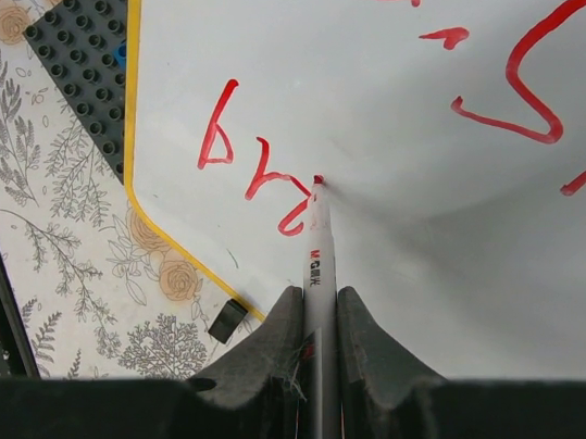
Checking pixel (214, 331) against pixel (569, 51), the farther from the camera turns out to be pixel (214, 331).
From the lens, pixel (71, 326) is about 32.3 centimetres away.
Of the two, pixel (365, 28) and pixel (348, 165), the one nearest the camera is pixel (365, 28).
The z-distance from the camera to pixel (408, 20) is 13.2 centimetres.
The z-distance from the camera to pixel (575, 185) is 12.8 centimetres.
